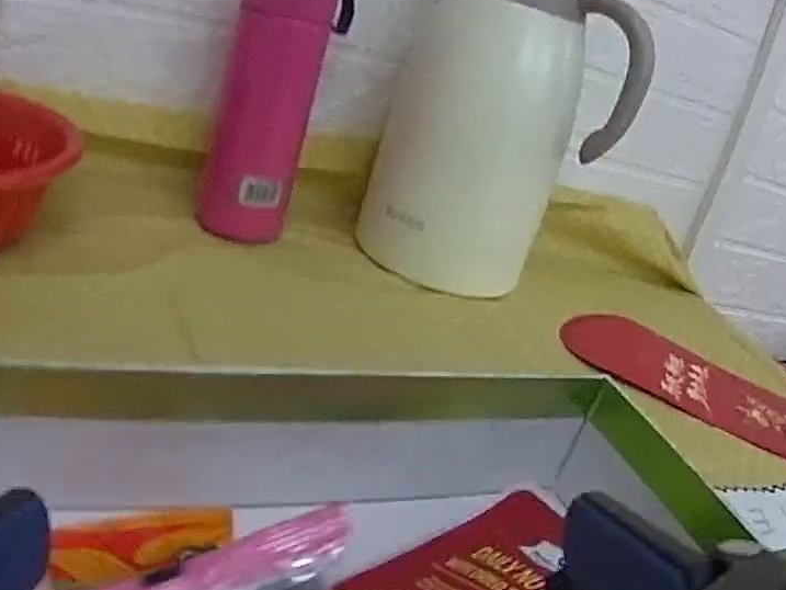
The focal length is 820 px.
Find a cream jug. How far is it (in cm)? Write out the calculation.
Location: (494, 118)
Edges: (398, 73), (602, 157)
Size in pixels = √((602 - 398)² + (157 - 73)²) = 221 px
True size ≈ 15.5 cm
Depth = focal length · true size / size in pixels = 820 · 15.5 / 221 = 57.5 cm
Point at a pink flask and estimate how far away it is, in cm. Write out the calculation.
Location: (266, 98)
Edges: (220, 85), (312, 107)
Size in pixels = √((312 - 220)² + (107 - 85)²) = 95 px
True size ≈ 6.4 cm
Depth = focal length · true size / size in pixels = 820 · 6.4 / 95 = 55.2 cm
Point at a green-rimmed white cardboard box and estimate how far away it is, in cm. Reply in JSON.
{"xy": [292, 438], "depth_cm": 31.3}
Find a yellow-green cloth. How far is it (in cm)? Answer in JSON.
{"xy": [97, 318], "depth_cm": 43.1}
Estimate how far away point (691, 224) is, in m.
0.768
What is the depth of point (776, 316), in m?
0.871
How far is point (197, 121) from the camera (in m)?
0.590
